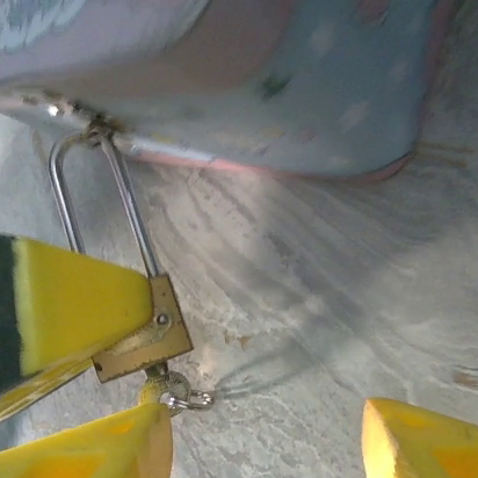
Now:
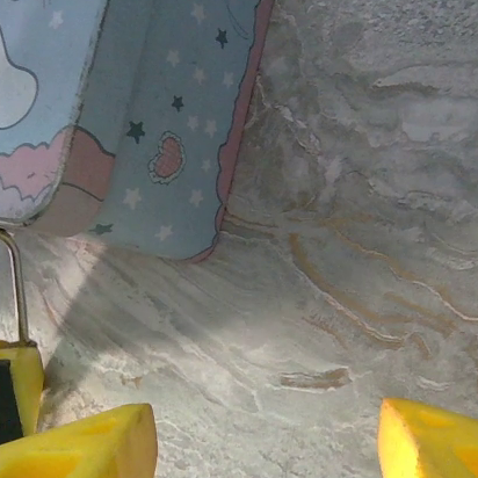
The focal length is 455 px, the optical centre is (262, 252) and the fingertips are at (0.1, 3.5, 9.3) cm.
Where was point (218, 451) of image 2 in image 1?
[343, 455]
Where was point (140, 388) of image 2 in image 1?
[246, 350]
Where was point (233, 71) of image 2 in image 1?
out of view
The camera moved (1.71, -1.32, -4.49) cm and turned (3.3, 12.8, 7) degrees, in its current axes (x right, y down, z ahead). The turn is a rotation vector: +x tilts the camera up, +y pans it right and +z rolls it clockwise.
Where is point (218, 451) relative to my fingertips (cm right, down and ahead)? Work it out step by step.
Same point in image 1: (343, 455)
Lens distortion: small
With the camera's turn undone = (343, 455) rotated by (-3.3, -12.8, -7) degrees = (267, 477)
Shift in x = 267 − 218 = 49 px
Pixels from centre = 267 − 262 = 5 px
Depth = (focal length × move right − pixels from centre × move ahead) / shift = (455 × 1.71 − 5 × (-4.49)) / 49 = (778.05 − (-22.45)) / 49 = 800.5 / 49 = 16.3 cm
Right of the camera = (x − centre x) × depth / focal length = (218 − 262) × 16.3 / 455 = -1.6 cm
Down from the camera = (y − centre y) × depth / focal length = (451 − 252) × 16.3 / 455 = 7.1 cm
From the fingertips = (right, down, depth) − fingertips = (-1.6, 7.1, 16.3) − (0.1, 3.5, 9.3) = (-1.7, 3.6, 7.0) cm
Between the fingers? no
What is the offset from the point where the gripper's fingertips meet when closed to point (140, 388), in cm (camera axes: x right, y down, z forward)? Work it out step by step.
Same point in image 1: (246, 350)
Lens distortion: small, but the parallax is too slight for a reliable depth
Depth by eye ≈ 18.2 cm
Right of the camera = (x − centre x) × depth / focal length = (140 − 262) × 18.2 / 455 = -4.9 cm
Down from the camera = (y − centre y) × depth / focal length = (388 − 252) × 18.2 / 455 = 5.4 cm
From the fingertips = (right, down, depth) − fingertips = (-4.9, 5.4, 18.2) − (0.1, 3.5, 9.3) = (-5.0, 1.9, 8.9) cm
Between the fingers? no
